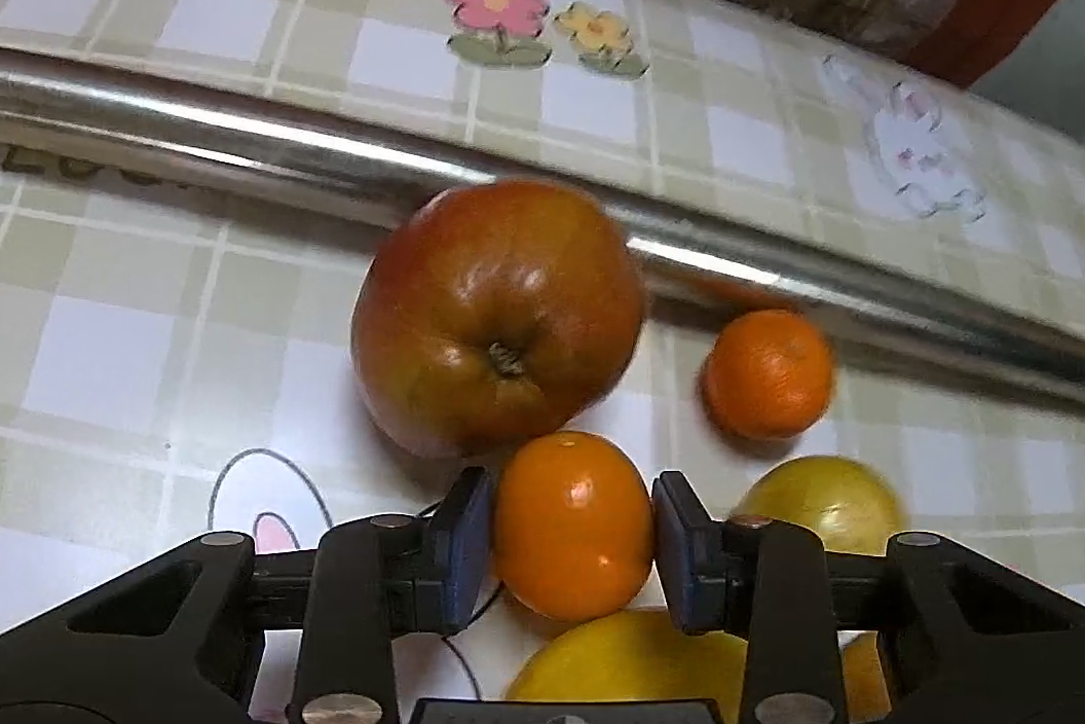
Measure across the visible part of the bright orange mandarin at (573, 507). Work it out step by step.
Actual size ≈ 3.7 cm
Opposite edges: (573, 431), (573, 621)
Size in pixels = 621 − 431 = 190 px
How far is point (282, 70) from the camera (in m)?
0.224
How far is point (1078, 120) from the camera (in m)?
0.949
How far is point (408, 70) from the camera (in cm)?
24.3
